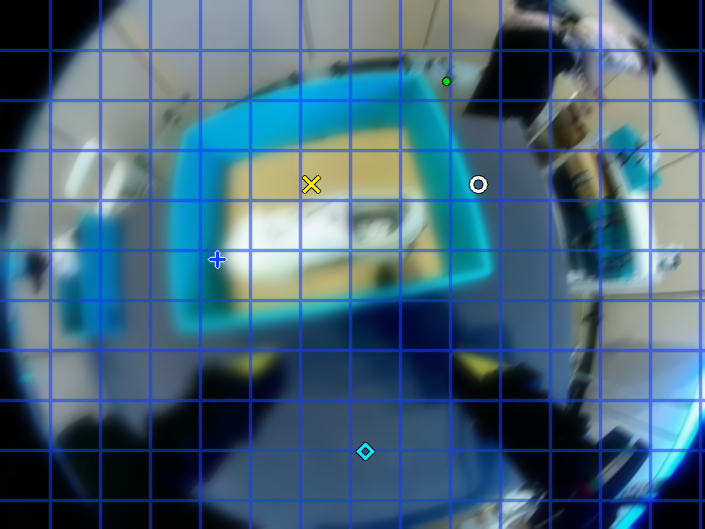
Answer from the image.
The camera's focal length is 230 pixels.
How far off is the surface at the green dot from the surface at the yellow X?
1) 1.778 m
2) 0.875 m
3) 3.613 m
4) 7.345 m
1

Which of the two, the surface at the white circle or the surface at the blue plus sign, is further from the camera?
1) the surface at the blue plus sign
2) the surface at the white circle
2

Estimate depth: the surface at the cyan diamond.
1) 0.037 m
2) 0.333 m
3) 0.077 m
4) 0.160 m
2

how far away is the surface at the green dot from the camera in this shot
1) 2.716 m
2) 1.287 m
2

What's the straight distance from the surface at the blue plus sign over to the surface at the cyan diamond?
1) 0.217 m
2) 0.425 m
2

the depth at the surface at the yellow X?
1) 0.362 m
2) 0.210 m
1

